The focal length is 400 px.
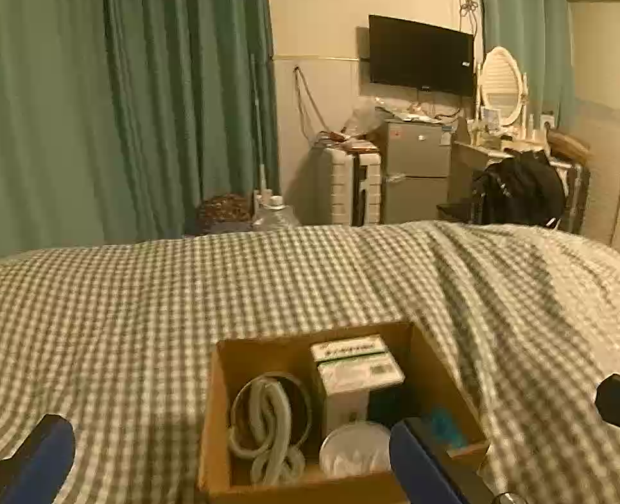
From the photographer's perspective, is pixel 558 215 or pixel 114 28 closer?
pixel 558 215

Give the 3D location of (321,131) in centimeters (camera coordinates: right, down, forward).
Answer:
(8.9, -70.8, 227.0)

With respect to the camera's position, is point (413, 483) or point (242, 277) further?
point (242, 277)

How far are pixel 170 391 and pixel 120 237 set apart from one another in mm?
1675

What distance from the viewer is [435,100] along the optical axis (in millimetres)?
2284

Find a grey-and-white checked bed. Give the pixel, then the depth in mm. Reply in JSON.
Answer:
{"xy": [119, 319], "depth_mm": 541}

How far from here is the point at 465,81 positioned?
2.23m

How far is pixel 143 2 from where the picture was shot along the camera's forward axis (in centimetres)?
182.1

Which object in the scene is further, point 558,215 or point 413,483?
point 558,215

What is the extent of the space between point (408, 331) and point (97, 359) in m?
0.40

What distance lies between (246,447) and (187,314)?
0.901 feet

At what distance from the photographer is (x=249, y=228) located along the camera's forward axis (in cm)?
200.3

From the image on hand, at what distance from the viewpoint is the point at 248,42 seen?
2.08m

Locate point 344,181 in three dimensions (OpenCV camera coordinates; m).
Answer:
(0.178, -0.354, 1.968)

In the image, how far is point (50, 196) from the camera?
111.6 cm

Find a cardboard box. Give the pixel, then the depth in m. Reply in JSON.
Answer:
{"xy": [314, 502], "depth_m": 0.225}

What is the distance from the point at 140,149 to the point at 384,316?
2015mm

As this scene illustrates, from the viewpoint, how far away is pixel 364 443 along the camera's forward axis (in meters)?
0.29

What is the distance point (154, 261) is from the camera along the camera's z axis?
0.69 m
